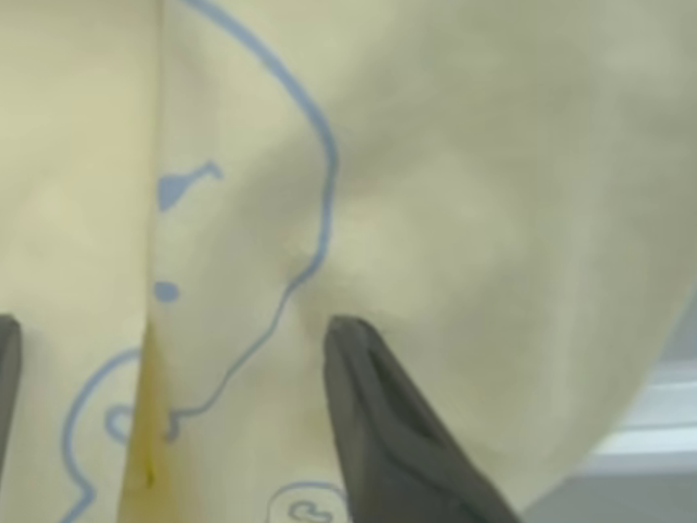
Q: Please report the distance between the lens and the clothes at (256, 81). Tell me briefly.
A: It's roughly 3.6in from the lens.
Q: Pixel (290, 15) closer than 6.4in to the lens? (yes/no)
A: yes
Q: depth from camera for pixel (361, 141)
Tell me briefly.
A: It's about 4.0in away.
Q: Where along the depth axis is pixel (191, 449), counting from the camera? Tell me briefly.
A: Roughly 4.7in.
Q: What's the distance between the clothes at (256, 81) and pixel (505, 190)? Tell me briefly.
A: I get 1.5in.
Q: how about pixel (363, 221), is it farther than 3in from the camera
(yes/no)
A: yes
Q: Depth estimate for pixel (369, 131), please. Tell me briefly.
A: Somewhere near 4.0in.
